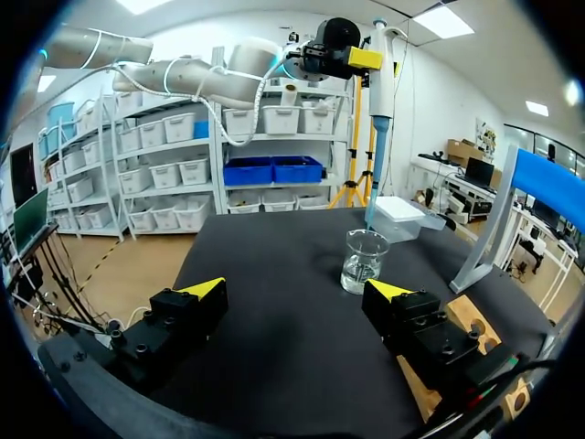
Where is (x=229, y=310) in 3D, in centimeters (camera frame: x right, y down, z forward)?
(-9.3, 13.4, 23.4)

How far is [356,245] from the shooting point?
0.861ft

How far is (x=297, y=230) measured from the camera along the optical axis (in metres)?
0.45

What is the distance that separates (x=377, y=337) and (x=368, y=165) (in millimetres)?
1844

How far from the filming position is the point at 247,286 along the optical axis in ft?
0.92

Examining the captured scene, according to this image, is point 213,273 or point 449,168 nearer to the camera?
point 213,273

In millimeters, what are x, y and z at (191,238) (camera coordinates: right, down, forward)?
(-1068, 244, 1752)

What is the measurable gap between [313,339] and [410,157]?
2.88 metres

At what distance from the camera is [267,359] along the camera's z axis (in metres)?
0.17

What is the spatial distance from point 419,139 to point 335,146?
4.614 ft

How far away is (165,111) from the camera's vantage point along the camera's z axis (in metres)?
1.55

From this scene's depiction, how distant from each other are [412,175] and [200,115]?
9.136ft

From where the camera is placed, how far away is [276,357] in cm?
17.4

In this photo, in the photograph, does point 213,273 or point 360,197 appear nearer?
point 213,273

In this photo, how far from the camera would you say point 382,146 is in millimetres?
202

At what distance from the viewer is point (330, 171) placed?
2.15m

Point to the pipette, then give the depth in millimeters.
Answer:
(378,91), 171 millimeters

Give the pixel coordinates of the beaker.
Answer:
(364,261)

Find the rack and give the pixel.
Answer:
(474,321)

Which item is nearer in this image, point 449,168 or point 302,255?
point 302,255
